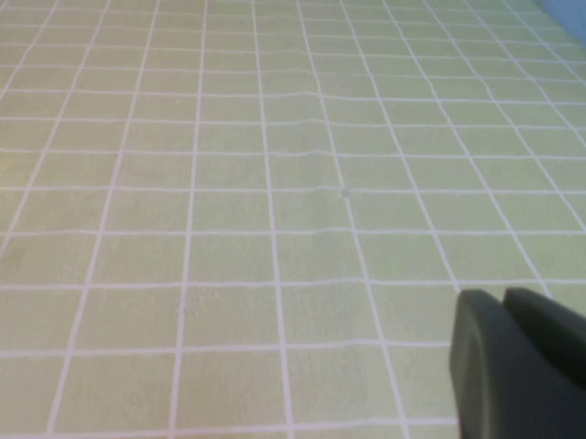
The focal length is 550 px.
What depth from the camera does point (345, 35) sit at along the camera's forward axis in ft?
2.09

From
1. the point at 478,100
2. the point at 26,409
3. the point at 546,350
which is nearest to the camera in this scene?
the point at 546,350

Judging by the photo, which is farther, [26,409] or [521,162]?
[521,162]

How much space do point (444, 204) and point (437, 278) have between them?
0.09 metres

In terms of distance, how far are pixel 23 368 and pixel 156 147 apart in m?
0.21

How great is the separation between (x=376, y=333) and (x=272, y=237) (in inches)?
3.99

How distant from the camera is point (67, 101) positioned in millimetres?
482

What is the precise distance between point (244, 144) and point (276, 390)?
0.24 m

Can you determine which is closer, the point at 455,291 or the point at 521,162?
the point at 455,291

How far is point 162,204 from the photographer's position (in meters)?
0.39

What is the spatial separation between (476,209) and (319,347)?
18.4cm

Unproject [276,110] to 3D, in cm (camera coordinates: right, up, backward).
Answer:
(-1.3, 11.0, -50.3)

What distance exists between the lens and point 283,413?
27.0 cm

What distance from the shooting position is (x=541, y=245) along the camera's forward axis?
38.8 centimetres

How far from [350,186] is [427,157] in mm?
84

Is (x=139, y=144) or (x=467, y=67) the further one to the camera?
(x=467, y=67)

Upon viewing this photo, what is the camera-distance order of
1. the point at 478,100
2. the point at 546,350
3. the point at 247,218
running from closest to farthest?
the point at 546,350 < the point at 247,218 < the point at 478,100

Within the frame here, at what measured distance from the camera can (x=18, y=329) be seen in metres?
0.30

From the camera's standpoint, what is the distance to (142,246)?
1.172ft

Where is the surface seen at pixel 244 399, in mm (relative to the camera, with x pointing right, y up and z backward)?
(-23, -83, -275)

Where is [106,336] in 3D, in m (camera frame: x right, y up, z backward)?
(-0.099, -0.056, -0.300)

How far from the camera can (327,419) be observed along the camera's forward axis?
269mm

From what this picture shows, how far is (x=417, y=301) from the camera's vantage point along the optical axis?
0.34m
